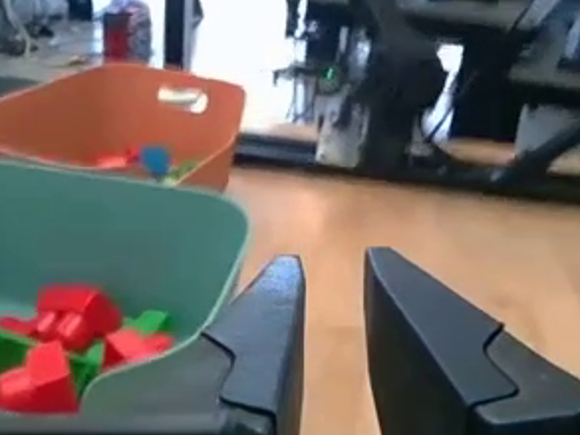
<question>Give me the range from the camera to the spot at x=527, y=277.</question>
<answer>About 60.0 cm from the camera.</answer>
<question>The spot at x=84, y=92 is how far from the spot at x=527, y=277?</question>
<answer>49.2 cm or so.</answer>
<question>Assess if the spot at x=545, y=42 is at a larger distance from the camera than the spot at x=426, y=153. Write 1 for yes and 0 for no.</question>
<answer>1</answer>
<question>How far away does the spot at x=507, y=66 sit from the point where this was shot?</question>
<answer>About 106.9 cm.</answer>
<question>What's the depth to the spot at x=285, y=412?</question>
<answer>7.0 cm.</answer>
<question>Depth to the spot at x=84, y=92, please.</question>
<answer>69.4 cm or so.</answer>
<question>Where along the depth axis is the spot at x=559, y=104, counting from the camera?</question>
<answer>I'd estimate 104.2 cm.</answer>
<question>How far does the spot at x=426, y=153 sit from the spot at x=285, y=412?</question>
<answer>74.7 cm</answer>
